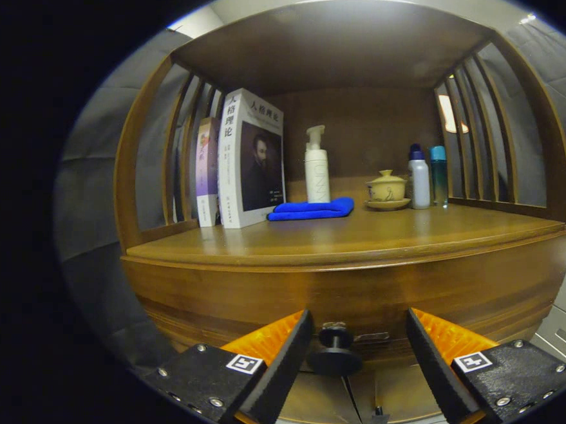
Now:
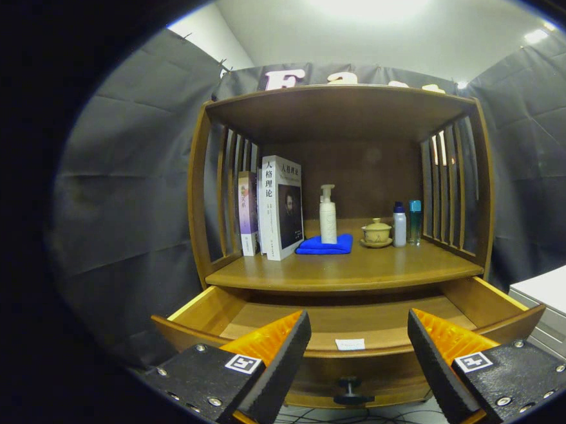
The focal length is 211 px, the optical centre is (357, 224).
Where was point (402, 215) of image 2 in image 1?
[421, 163]
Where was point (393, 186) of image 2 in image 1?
[405, 137]
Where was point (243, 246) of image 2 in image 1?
[199, 214]
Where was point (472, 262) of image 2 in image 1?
[541, 218]
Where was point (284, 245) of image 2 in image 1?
[249, 206]
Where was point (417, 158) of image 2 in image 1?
[433, 107]
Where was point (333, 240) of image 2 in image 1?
[324, 200]
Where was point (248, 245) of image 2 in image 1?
[205, 211]
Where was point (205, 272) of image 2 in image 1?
[128, 242]
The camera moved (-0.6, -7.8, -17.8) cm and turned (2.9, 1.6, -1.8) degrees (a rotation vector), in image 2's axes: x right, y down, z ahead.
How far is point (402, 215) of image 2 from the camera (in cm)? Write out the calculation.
Same point in image 1: (421, 163)
Lens distortion: too large to triangulate
Estimated depth ≈ 55.3 cm
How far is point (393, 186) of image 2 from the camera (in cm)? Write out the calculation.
Same point in image 1: (405, 137)
Lens distortion: too large to triangulate
Estimated depth ≈ 66.9 cm
